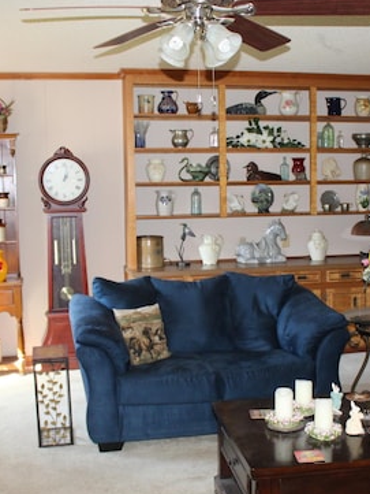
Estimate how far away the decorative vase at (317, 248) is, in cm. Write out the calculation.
Edge pixels: (317, 230), (317, 263)
True span ≈ 29.8 cm
Apparent span = 263 - 230 = 33 px
Focal length ≈ 660 px
Distance = focal length × true span / apparent span = 660 × 29.8 / 33 = 596.0 cm
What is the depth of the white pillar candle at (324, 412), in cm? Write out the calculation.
Edge pixels: (324, 397), (323, 431)
True span ≈ 14.1 cm
Apparent span = √((324 - 323)² + (431 - 397)²) = 34 px
Distance = focal length × true span / apparent span = 660 × 14.1 / 34 = 273.7 cm
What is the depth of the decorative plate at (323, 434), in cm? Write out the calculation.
Edge pixels: (304, 430), (343, 432)
True span ≈ 16.2 cm
Apparent span = √((343 - 304)² + (432 - 430)²) = 39 px
Distance = focal length × true span / apparent span = 660 × 16.2 / 39 = 274.2 cm
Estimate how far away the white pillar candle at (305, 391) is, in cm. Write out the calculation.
Edge pixels: (303, 379), (303, 406)
True span ≈ 12.5 cm
Apparent span = 406 - 379 = 27 px
Distance = focal length × true span / apparent span = 660 × 12.5 / 27 = 305.6 cm
